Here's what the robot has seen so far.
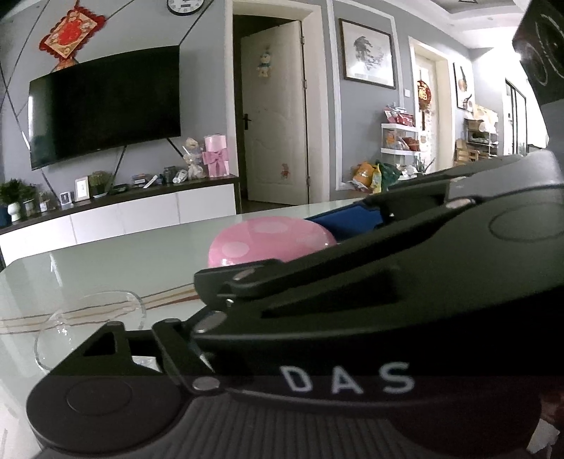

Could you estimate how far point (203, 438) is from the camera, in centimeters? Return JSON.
{"answer_cm": 4.0}
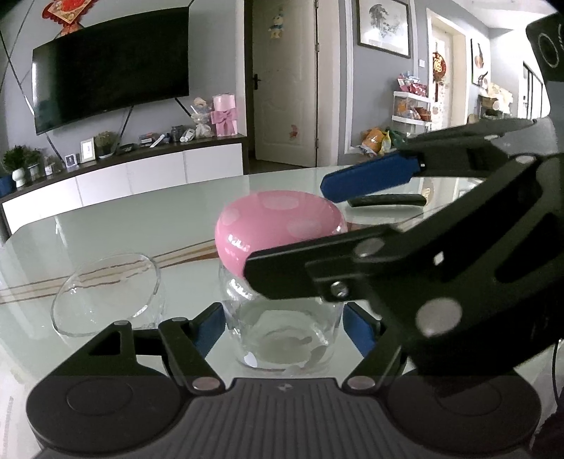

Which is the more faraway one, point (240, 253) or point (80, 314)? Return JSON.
{"answer": "point (80, 314)"}
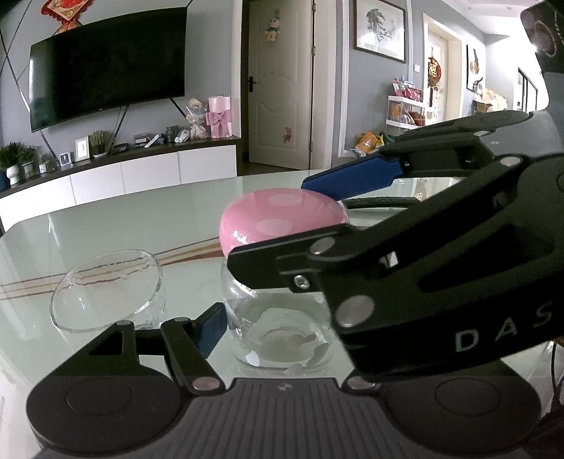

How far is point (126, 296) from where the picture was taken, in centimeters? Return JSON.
{"answer_cm": 17.4}
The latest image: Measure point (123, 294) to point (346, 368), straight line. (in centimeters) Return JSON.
{"answer_cm": 17.4}
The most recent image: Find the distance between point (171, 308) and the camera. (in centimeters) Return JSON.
{"answer_cm": 22.2}
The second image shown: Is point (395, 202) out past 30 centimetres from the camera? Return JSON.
{"answer": true}
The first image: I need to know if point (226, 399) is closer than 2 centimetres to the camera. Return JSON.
{"answer": false}
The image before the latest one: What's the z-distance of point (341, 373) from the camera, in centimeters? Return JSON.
{"answer_cm": 16.9}
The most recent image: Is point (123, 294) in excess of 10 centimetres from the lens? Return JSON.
{"answer": true}
